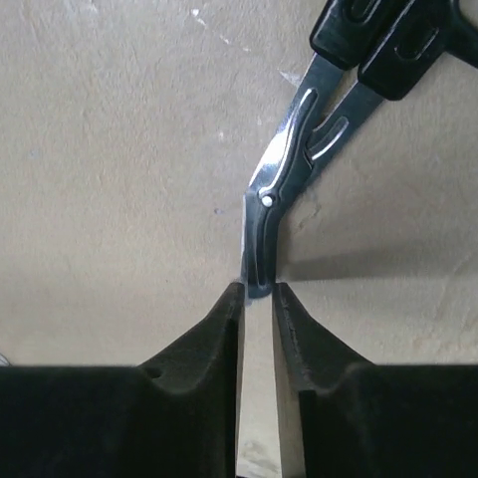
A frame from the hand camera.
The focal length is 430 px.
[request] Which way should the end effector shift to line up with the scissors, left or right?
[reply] Compared with the jaws, the scissors is off to the right.
